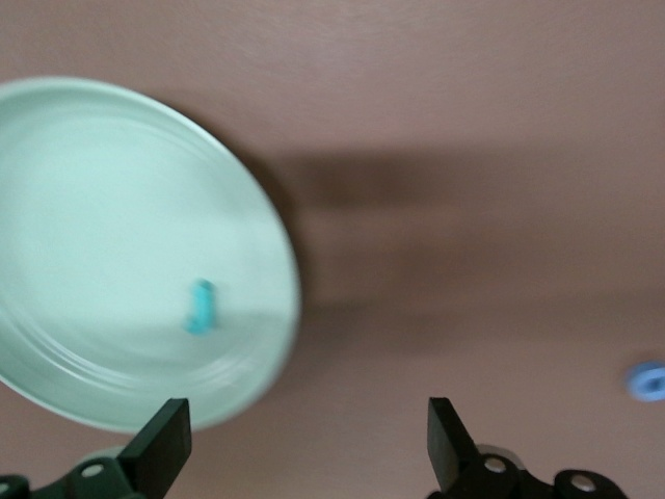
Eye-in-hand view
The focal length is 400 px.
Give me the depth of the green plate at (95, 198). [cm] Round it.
21 cm
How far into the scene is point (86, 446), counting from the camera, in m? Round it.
0.28 m
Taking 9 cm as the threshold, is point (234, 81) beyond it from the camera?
yes
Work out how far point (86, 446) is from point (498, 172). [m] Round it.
0.32 m
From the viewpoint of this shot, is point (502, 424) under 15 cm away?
no
